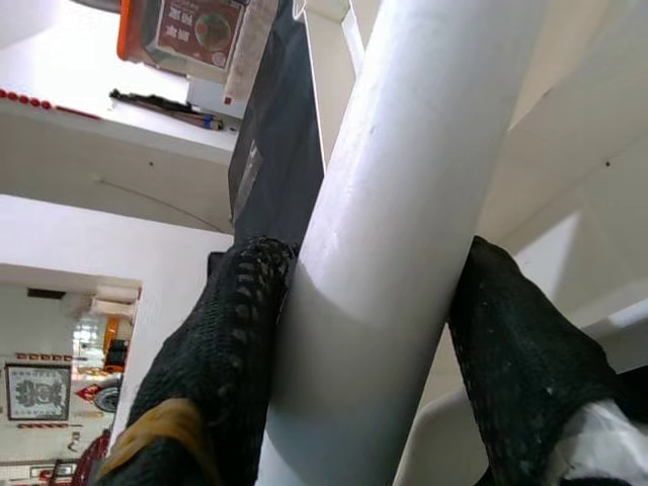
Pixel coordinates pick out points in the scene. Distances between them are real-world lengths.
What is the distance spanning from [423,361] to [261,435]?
34 millimetres

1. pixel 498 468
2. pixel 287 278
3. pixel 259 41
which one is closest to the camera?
pixel 498 468

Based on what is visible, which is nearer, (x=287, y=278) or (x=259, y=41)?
(x=287, y=278)

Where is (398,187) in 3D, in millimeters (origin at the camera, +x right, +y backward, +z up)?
(13, -74, 9)

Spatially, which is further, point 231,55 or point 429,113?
point 231,55

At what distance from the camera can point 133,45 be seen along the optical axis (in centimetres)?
95.5

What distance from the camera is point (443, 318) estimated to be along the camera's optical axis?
0.267 feet

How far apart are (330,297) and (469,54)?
52mm

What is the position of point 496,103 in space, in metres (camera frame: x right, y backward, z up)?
(0.033, -0.078, 0.025)

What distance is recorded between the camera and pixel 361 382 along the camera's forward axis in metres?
0.07

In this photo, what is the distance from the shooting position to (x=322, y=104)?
0.816ft

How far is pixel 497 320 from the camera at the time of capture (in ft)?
0.22

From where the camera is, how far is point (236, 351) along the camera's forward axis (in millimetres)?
62

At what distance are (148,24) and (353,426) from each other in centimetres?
108.2

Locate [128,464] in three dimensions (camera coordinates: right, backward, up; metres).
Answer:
(-0.027, -0.055, -0.031)

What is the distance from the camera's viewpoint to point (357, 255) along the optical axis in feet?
0.24

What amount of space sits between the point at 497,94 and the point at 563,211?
13.5 centimetres

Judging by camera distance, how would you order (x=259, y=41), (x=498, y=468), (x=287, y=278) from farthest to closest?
(x=259, y=41) → (x=287, y=278) → (x=498, y=468)

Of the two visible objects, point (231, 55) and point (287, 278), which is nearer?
point (287, 278)

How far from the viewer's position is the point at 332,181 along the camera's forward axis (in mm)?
82

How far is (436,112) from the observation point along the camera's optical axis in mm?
75
